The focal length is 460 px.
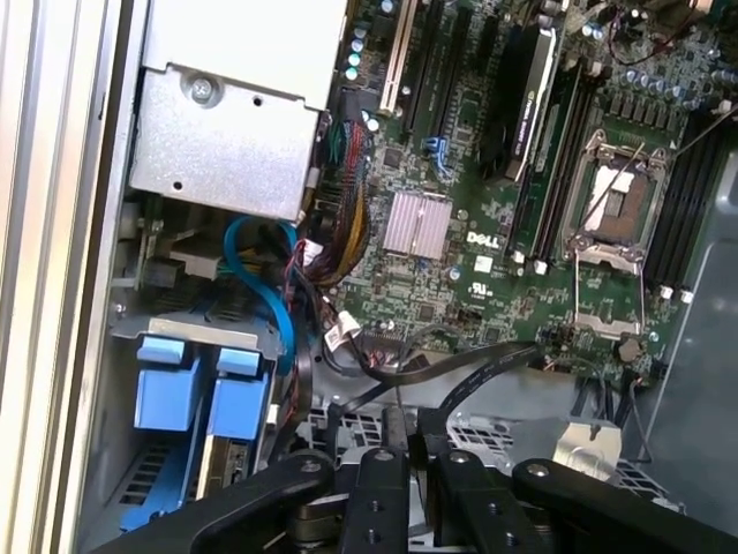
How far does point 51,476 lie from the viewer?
0.172 m

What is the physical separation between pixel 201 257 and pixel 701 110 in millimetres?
382

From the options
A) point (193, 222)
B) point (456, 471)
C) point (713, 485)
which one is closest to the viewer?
point (456, 471)

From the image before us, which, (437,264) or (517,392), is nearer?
(437,264)

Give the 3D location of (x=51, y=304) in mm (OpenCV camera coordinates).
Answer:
(-106, 7, 150)

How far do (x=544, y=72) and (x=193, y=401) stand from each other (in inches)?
9.87

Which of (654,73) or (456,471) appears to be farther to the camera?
(654,73)

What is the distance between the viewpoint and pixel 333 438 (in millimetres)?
274

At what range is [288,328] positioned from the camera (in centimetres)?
23.8

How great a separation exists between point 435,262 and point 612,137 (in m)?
0.166

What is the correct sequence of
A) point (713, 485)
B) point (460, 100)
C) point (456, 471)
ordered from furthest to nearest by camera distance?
1. point (713, 485)
2. point (460, 100)
3. point (456, 471)

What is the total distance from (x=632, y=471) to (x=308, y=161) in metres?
0.362

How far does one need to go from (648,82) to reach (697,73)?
0.043 m

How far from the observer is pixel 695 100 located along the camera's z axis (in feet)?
1.138

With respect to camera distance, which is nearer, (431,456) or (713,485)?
(431,456)

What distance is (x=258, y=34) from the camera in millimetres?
161

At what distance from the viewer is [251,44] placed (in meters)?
0.161

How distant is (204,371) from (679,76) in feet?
1.289

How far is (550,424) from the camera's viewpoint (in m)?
0.306

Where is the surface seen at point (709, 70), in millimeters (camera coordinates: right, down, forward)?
(262, -162, 347)

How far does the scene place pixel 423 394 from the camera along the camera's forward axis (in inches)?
14.60

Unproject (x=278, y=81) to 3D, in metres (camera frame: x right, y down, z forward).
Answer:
(-0.033, -0.073, 0.165)

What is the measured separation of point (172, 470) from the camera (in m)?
0.273
